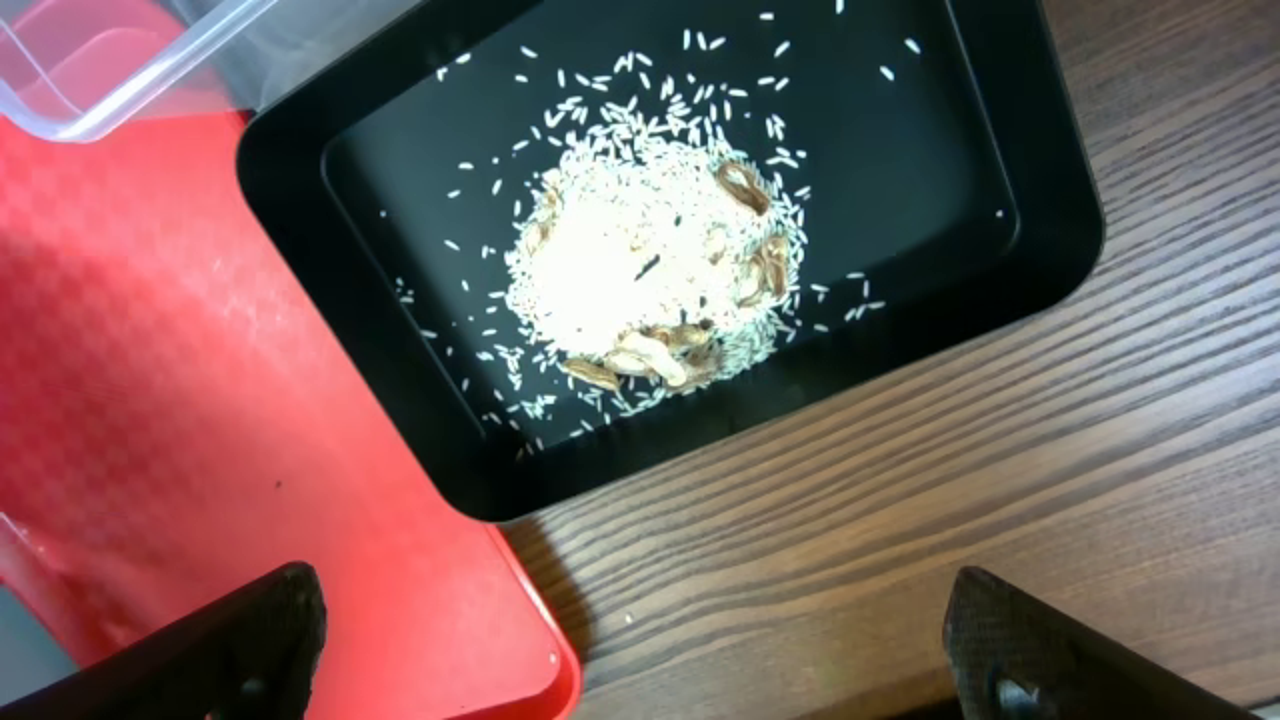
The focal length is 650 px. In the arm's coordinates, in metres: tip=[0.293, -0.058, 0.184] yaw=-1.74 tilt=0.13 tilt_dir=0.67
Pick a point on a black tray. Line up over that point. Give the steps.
Black tray: at (953, 209)
Spot straight below the gripper: (680, 294)
Gap right in the picture ≈ 0.104 m
Gap up in the picture ≈ 0.036 m
Picture right, in the arm's axes = (cos(yaw), sin(yaw)) = (cos(-1.74), sin(-1.74)) = (-0.168, -0.986)
Picture up, in the arm's axes = (-sin(yaw), cos(yaw)) = (0.986, -0.168)
Move = gap right × picture right + gap up × picture up = 0.104 × (-0.168, -0.986) + 0.036 × (0.986, -0.168) = (0.018, -0.109) m
New position = tip + move = (0.293, -0.058) + (0.018, -0.109) = (0.311, -0.167) m
Distance to move = √(0.018² + (-0.109)²) = 0.110 m
Lined up already (within 0.02 m)? 0.110 ≥ 0.02, so no
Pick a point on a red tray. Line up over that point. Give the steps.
Red tray: at (207, 461)
Spot straight below the gripper: (680, 294)
Gap right in the picture ≈ -0.246 m
Gap up in the picture ≈ -0.101 m
Picture right, in the arm's axes = (cos(yaw), sin(yaw)) = (cos(-1.74), sin(-1.74)) = (-0.168, -0.986)
Picture up, in the arm's axes = (-sin(yaw), cos(yaw)) = (0.986, -0.168)
Move = gap right × picture right + gap up × picture up = -0.246 × (-0.168, -0.986) + (-0.101) × (0.986, -0.168) = (-0.058, 0.260) m
New position = tip + move = (0.293, -0.058) + (-0.058, 0.260) = (0.235, 0.202) m
Distance to move = √((-0.058)² + 0.260²) = 0.266 m
Lined up already (within 0.02 m)? 0.266 ≥ 0.02, so no
